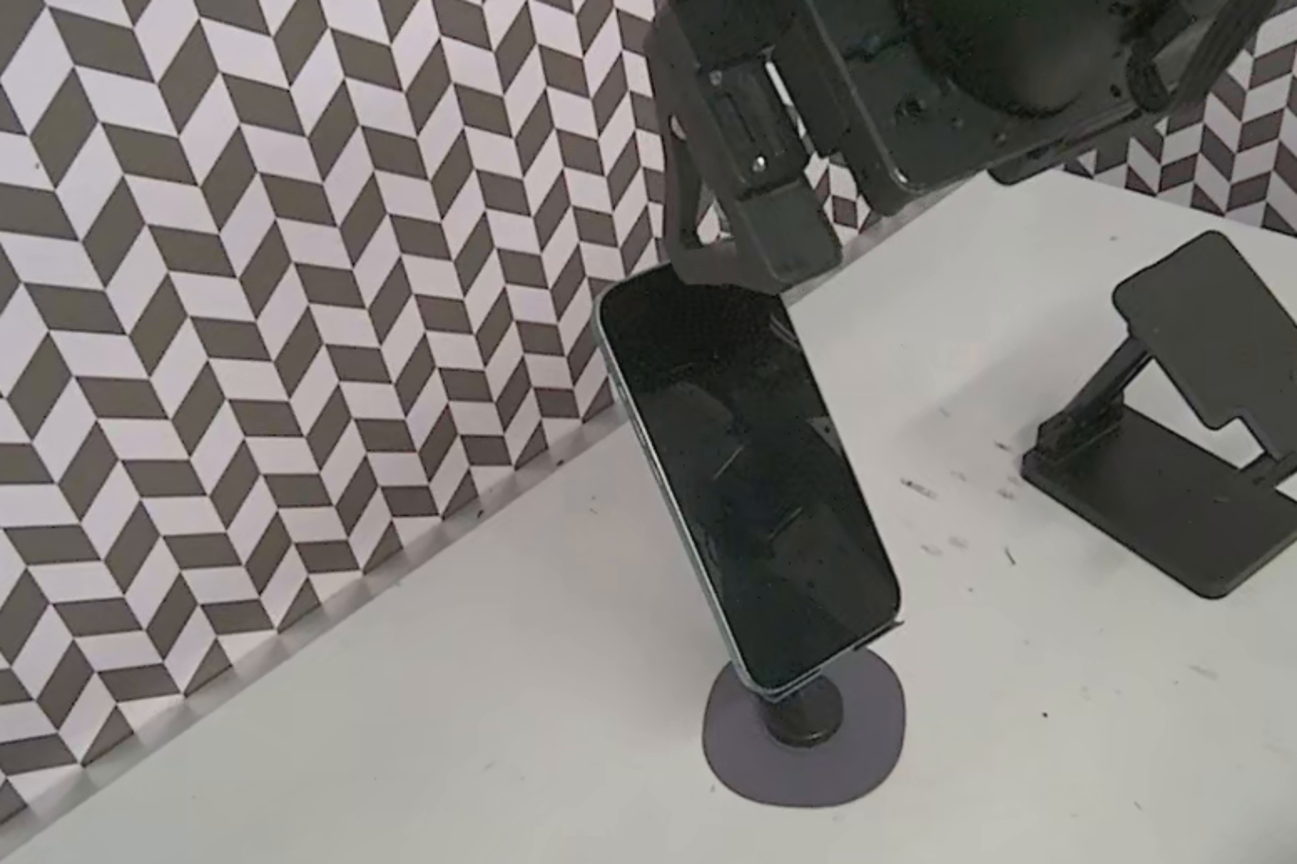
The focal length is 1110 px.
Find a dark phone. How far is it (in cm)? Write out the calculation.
Location: (712, 371)
Edge pixels: (668, 502), (834, 431)
Size in the image = sqrt((834 - 668)^2 + (502 - 431)^2) = 181 px
True size ≈ 7.0 cm
Distance from the camera = focal length * true size / size in the image = 1110 * 7.0 / 181 = 42.9 cm
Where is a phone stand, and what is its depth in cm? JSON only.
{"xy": [1190, 512], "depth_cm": 51.8}
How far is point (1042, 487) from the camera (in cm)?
54.9
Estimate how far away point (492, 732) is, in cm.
48.3
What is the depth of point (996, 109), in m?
0.254
